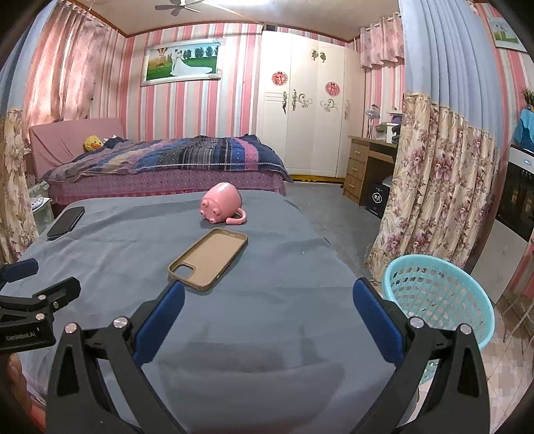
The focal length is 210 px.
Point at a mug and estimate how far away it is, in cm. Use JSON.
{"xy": [222, 202], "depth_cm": 41.7}
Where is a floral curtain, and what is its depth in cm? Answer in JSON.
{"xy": [434, 187], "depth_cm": 69.7}
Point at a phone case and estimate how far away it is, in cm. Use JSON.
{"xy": [209, 257], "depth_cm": 31.9}
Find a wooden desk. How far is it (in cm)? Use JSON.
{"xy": [367, 167], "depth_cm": 193.9}
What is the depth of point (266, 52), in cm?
203.2
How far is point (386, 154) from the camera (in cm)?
173.1
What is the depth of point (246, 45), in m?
2.37
